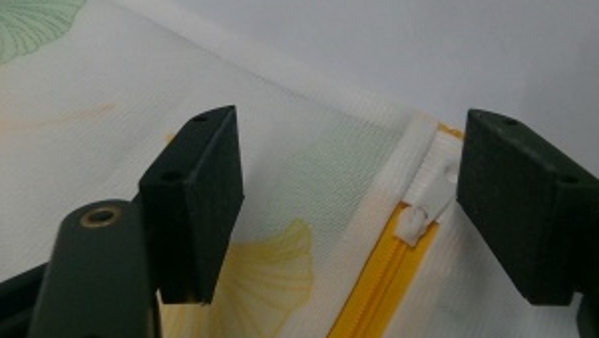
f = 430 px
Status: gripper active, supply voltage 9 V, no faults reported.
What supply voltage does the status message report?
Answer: 9 V
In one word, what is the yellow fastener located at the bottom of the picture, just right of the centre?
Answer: Zipper
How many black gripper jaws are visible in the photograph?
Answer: There are two black gripper jaws.
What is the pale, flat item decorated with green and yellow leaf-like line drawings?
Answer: A fabric pouch or bag
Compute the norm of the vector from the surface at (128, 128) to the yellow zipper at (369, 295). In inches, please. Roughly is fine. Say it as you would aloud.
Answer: Three inches
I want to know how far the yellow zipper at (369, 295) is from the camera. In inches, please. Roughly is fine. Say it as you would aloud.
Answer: Four inches
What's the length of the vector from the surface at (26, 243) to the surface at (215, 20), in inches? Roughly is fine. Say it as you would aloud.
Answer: Three inches
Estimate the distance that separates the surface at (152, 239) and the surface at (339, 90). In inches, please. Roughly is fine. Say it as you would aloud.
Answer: Three inches
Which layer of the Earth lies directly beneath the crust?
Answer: The mantle
